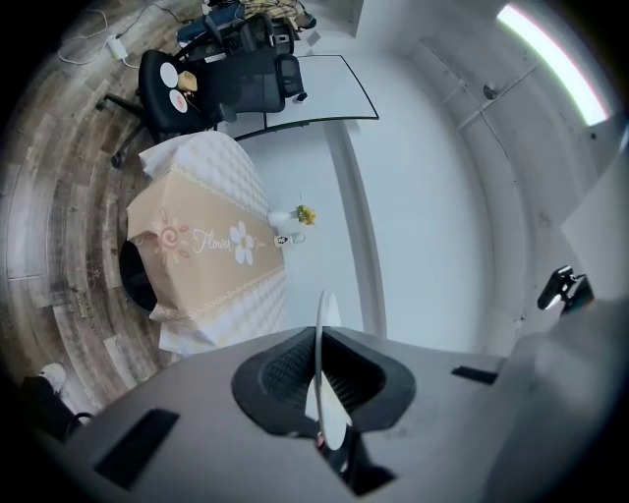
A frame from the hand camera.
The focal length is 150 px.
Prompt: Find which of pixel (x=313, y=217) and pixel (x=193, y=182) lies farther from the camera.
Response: pixel (x=313, y=217)

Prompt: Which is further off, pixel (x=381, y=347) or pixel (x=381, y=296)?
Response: pixel (x=381, y=296)

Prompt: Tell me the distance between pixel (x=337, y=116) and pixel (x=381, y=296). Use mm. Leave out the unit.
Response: 1337

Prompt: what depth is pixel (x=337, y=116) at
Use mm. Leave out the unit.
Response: 837

